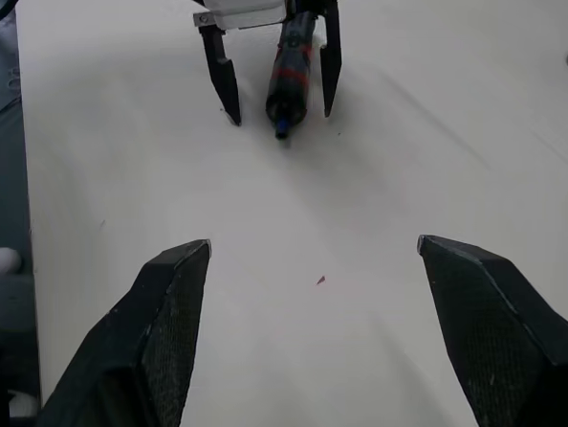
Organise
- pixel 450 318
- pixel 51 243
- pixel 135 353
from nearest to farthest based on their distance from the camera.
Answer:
pixel 135 353
pixel 450 318
pixel 51 243

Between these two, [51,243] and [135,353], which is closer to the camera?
[135,353]

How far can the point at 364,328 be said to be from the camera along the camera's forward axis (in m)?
0.195

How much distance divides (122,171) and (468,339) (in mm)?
259

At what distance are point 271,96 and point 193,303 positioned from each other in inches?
9.47

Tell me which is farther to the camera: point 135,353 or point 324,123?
point 324,123

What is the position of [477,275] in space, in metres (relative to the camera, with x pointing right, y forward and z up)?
(0.039, 0.075, -0.012)

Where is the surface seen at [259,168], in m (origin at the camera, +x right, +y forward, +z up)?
(-0.018, 0.279, 0.033)

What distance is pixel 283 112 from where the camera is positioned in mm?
293

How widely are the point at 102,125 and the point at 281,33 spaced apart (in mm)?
172

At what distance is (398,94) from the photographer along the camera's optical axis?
32.5 centimetres

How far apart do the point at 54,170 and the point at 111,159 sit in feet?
0.140

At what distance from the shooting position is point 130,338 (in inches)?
2.34

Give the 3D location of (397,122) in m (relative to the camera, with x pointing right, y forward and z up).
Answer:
(0.092, 0.309, 0.075)

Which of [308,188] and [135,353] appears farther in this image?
[308,188]

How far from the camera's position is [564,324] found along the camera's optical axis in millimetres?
63

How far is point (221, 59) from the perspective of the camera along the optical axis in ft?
0.892

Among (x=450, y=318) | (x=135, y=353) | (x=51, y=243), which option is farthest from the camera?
(x=51, y=243)

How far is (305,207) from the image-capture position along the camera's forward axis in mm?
261

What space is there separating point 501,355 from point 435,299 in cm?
2.8

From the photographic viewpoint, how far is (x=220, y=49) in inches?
10.63

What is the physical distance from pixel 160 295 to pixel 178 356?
0.049ft

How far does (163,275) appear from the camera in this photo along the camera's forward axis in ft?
0.239
